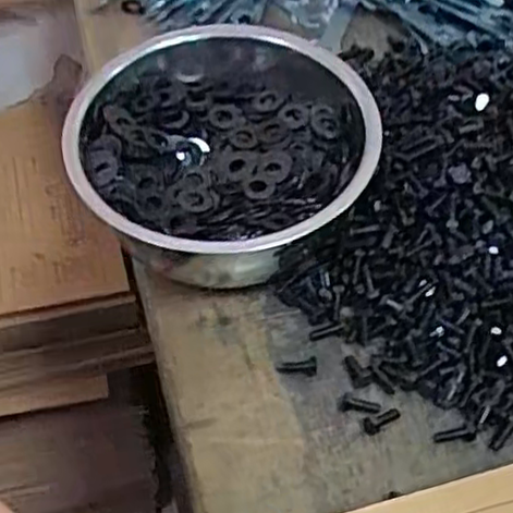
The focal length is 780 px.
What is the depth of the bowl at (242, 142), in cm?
45.9
